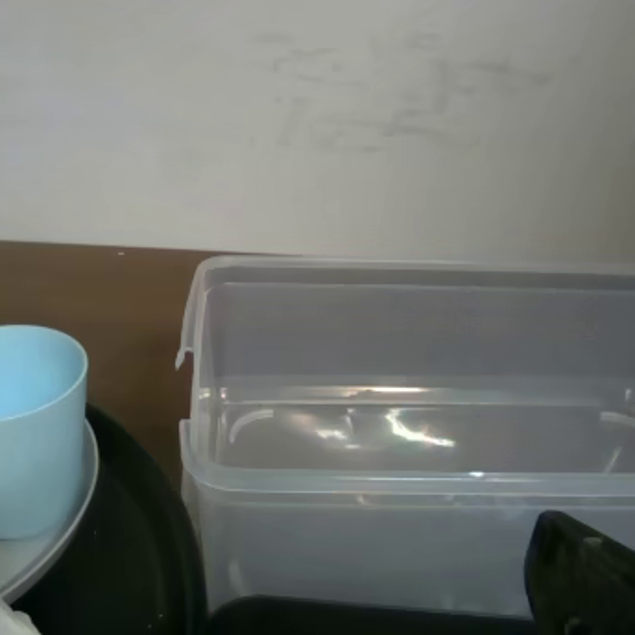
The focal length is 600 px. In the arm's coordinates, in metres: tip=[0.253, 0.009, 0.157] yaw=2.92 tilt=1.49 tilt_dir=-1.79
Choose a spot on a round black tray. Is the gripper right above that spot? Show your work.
Round black tray: at (119, 597)
Where the gripper would land: below the picture
Error right in the picture ≈ -0.051 m
Error up in the picture ≈ 0.107 m
Picture right, in the arm's axes = (cos(yaw), sin(yaw)) = (cos(2.92), sin(2.92)) = (-0.976, 0.220)
Picture up, in the arm's axes = (-sin(yaw), cos(yaw)) = (-0.220, -0.976)
Move = error right × picture right + error up × picture up = -0.051 × (-0.976, 0.220) + 0.107 × (-0.220, -0.976) = (0.026, -0.116) m
New position = tip + move = (0.253, 0.009) + (0.026, -0.116) = (0.279, -0.107) m
Length of the move = √(0.026² + (-0.116)²) = 0.119 m
Lined up (within 0.02 m)? 0.119 ≥ 0.02, so no
